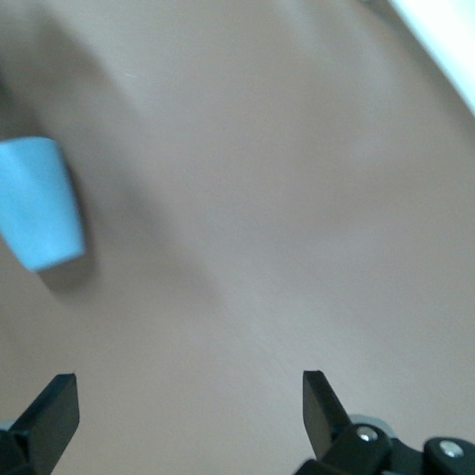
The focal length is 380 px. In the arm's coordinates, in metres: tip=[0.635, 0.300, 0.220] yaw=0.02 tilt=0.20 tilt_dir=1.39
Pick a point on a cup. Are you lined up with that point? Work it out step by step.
Cup: pixel (19, 175)
Where the gripper would land: (194, 315)
Offset right in the image ≈ -0.127 m
Offset up in the image ≈ 0.117 m
Image right, in the arm's axes = (cos(yaw), sin(yaw)) = (cos(0.02), sin(0.02)) = (1.000, 0.020)
Image up, in the arm's axes = (-sin(yaw), cos(yaw)) = (-0.020, 1.000)
Move = offset right × image right + offset up × image up = -0.127 × (1.000, 0.020) + 0.117 × (-0.020, 1.000) = (-0.129, 0.114) m
Target = tip + move = (0.635, 0.300) + (-0.129, 0.114) = (0.506, 0.414) m
Distance to move = √((-0.129)² + 0.114²) = 0.172 m
Lined up (within 0.02 m)? 0.172 ≥ 0.02, so no
